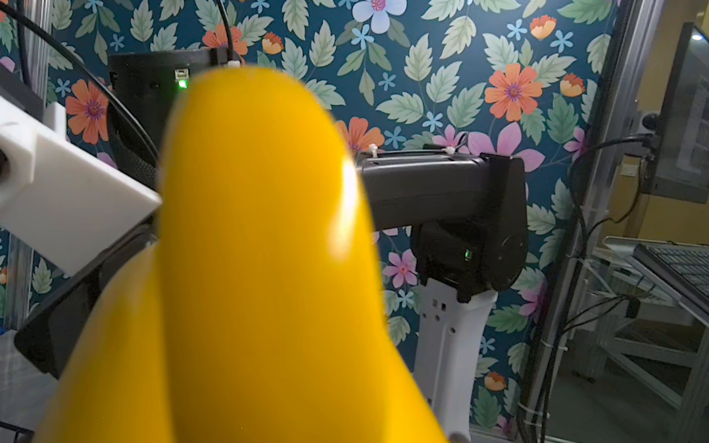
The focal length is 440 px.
For this image, determine the depth of the surface at 456,227. [centimeters]
Answer: 45.2 centimetres.
I'd like the distance from the camera to the surface at 683,290. [centimeters]
Answer: 74.7 centimetres.
How far is the surface at 538,51 located from the surface at 343,128 in centimeters?
Answer: 33.4 centimetres.
How far is the surface at 456,227 located from the surface at 683,290 in centimeters?
Answer: 46.8 centimetres.
